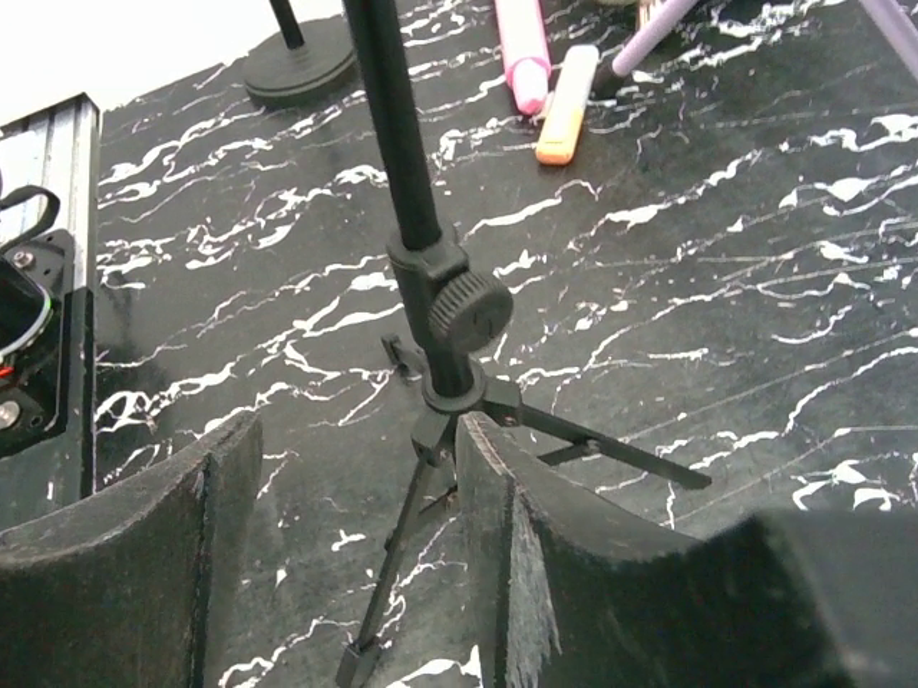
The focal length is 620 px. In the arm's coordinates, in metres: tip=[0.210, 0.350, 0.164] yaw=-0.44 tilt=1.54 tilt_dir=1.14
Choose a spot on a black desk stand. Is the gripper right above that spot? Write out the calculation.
Black desk stand: at (456, 300)
Where the gripper would land: (456, 603)
Gap right in the picture ≈ 0.026 m
Gap up in the picture ≈ 0.049 m
Picture right, in the arm's axes = (cos(yaw), sin(yaw)) = (cos(-0.44), sin(-0.44)) = (0.905, -0.426)
Picture up, in the arm's axes = (-sin(yaw), cos(yaw)) = (0.426, 0.905)
Move = gap right * picture right + gap up * picture up = 0.026 * (0.905, -0.426) + 0.049 * (0.426, 0.905) = (0.044, 0.033) m
Target = tip + move = (0.210, 0.350) + (0.044, 0.033) = (0.254, 0.383) m
Length of the move = sqrt(0.044^2 + 0.033^2) = 0.055 m
Lined up (within 0.02 m)? 0.055 >= 0.02, so no
